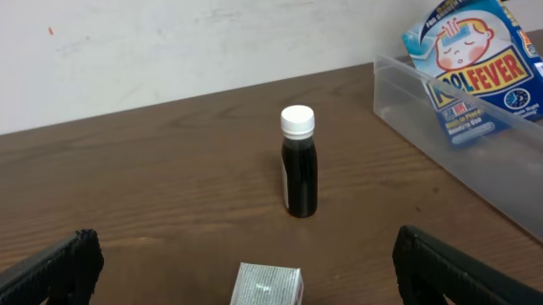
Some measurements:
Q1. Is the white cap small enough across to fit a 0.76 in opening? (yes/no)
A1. No.

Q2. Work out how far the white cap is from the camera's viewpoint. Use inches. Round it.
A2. It's roughly 11 in from the lens.

